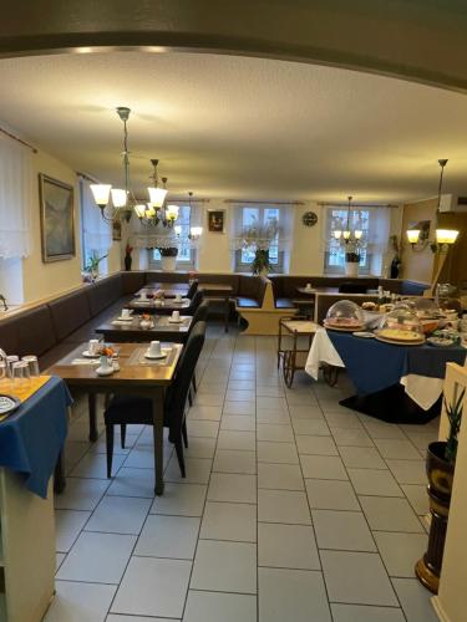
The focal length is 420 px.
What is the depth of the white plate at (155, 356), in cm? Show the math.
Edge pixels: (144, 355), (167, 354)
Real size ≈ 15.7 cm
Apparent size = sqrt((167 - 144)^2 + (355 - 354)^2) = 23 px
Depth = focal length * real size / apparent size = 420 * 15.7 / 23 = 286.7 cm
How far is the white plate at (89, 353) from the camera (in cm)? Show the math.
Edge pixels: (82, 353), (100, 355)
Real size ≈ 12.1 cm
Apparent size = sqrt((100 - 82)^2 + (355 - 353)^2) = 18 px
Depth = focal length * real size / apparent size = 420 * 12.1 / 18 = 282.3 cm
